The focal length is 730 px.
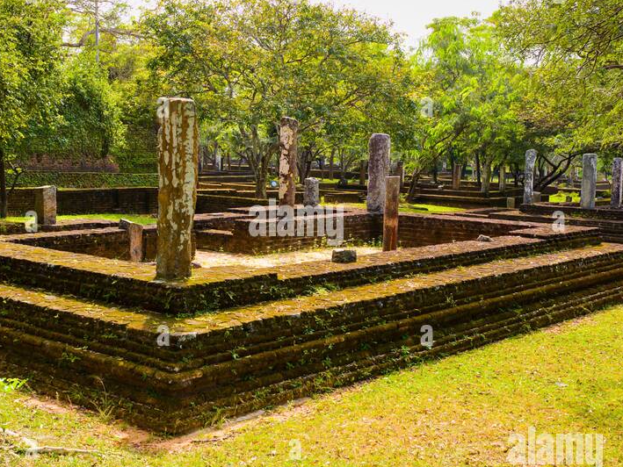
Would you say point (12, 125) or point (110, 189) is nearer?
point (12, 125)

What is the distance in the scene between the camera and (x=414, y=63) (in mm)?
35388

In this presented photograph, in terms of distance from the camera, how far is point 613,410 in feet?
22.0

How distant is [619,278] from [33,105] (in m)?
14.2

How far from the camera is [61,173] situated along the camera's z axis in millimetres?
29820

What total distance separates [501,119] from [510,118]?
46 cm

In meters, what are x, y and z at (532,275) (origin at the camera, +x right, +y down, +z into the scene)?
(3.29, 0.63, 10.88)

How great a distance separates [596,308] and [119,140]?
2124 centimetres

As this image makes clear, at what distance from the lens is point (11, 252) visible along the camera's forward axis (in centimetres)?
912

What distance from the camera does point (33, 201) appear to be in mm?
23112

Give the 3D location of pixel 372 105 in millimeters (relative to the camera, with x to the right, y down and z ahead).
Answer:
(2051, -4329, 24985)

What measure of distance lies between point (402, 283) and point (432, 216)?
767 centimetres

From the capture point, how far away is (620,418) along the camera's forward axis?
651cm

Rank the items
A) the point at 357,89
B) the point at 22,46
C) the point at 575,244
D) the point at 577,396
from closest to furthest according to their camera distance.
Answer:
the point at 577,396 → the point at 575,244 → the point at 22,46 → the point at 357,89

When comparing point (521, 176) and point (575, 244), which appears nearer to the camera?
point (575, 244)

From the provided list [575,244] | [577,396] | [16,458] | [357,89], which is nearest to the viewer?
[16,458]

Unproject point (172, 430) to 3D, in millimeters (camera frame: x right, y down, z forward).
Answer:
(-1117, 1586, 5764)

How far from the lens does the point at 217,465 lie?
5148 mm

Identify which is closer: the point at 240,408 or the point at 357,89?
the point at 240,408

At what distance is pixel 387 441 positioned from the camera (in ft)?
18.9

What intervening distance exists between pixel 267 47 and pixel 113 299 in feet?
57.9

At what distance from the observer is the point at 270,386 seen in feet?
22.0

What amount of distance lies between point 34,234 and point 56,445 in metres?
6.83
